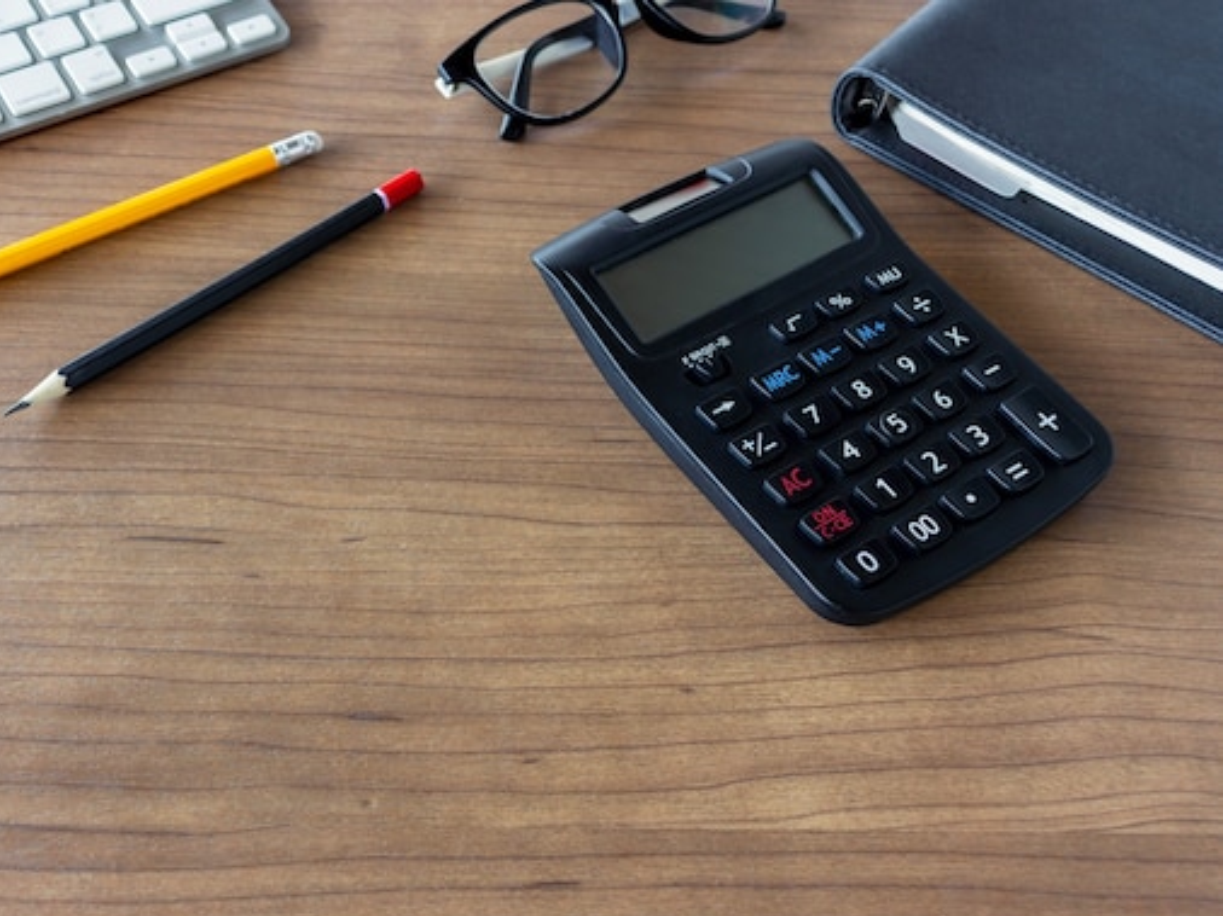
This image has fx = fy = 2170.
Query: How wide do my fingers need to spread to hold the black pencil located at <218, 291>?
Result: 0.006 m
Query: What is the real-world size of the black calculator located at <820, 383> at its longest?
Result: 0.144 m
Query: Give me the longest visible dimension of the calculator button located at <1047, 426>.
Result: 0.025 m
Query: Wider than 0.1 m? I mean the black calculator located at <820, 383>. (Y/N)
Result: N
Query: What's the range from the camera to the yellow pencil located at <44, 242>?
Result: 0.618 m
